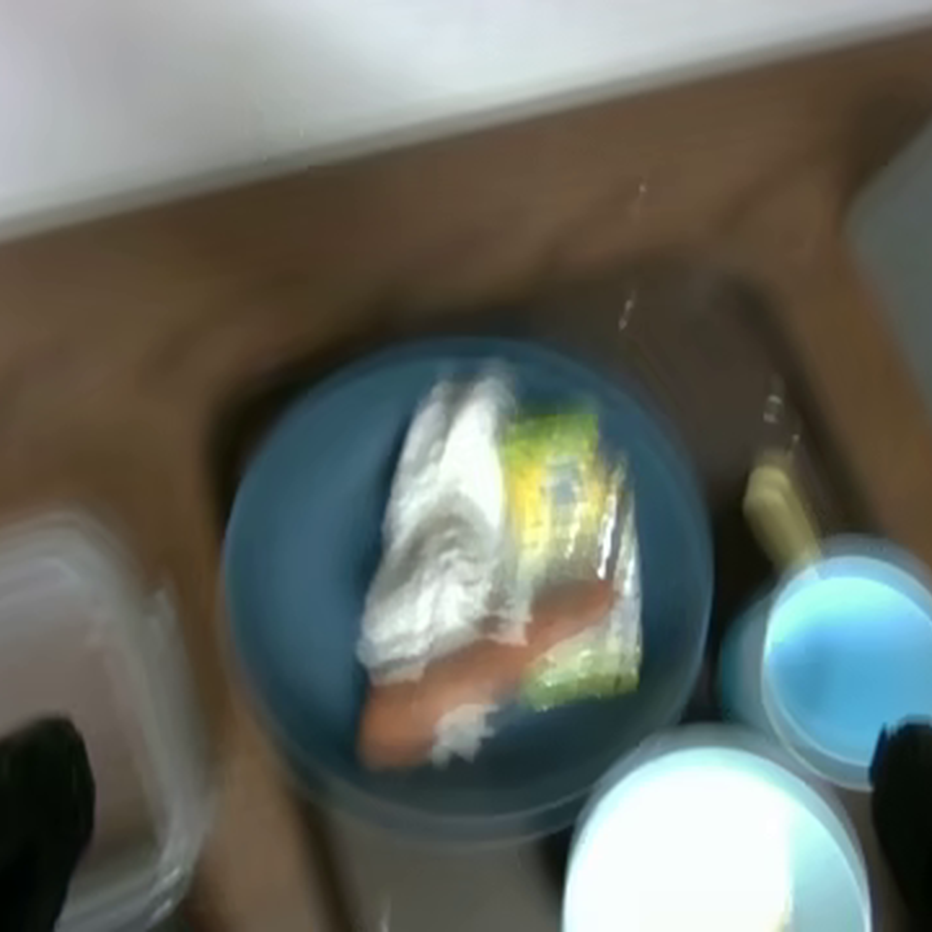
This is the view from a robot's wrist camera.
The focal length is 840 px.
Answer down or up: on screen, which way is the light blue cup at (x=845, y=648) from the brown tray at (x=671, y=324)?

down

Which side of the brown tray at (x=671, y=324) is the sausage at (x=469, y=676) on in the image, left or right?

left

Where is the brown tray at (x=671, y=324) relative to the light blue cup at (x=845, y=648) in the image, left or right?

left

would the gripper's fingertips end up short of the sausage at (x=469, y=676) after going 10 centimetres forward?

yes

Up or down: where is the brown tray at (x=671, y=324) in the image relative to the sausage at (x=469, y=676)?

up

